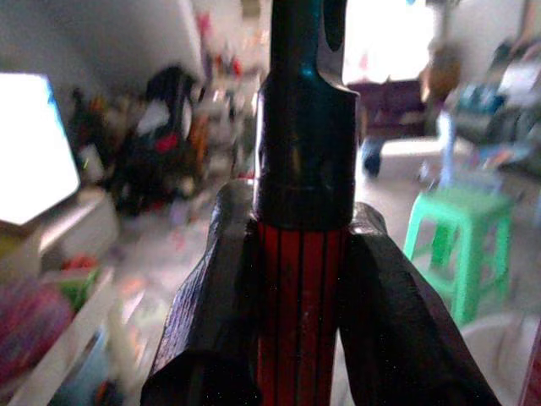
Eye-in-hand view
Q: Are the camera and the spot at pixel column 353, row 249 more than 5cm apart? Return a boolean.
A: True
Q: Tell me the distance between the camera and the red dustpan handle seen at column 297, row 313.
A: 7.9cm.
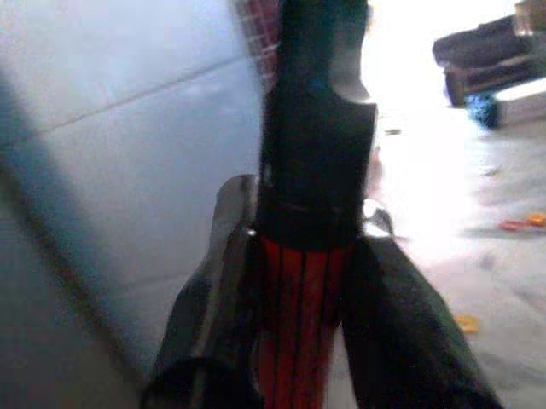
Q: Are the camera and the red-and-black handle seen at column 299, row 341 more than 10cm apart? Return a boolean.
A: False
Q: Tell me the distance between the camera and the spot at pixel column 234, row 241.
A: 7.2cm.
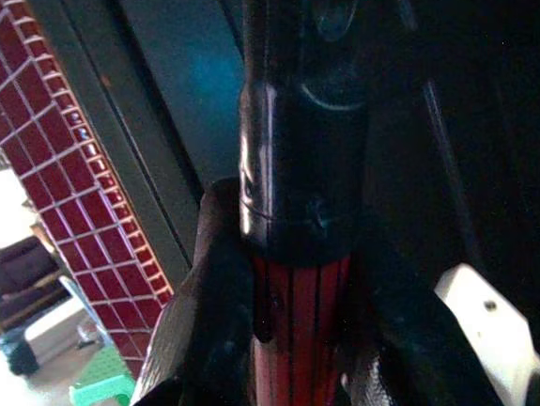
Q: Are the camera and the red ribbed handle seen at column 300, row 362 more than 3cm apart? Return a boolean.
A: True
Q: Tell me the distance between the camera and the black grip seen at column 304, row 128.
A: 5.9cm.
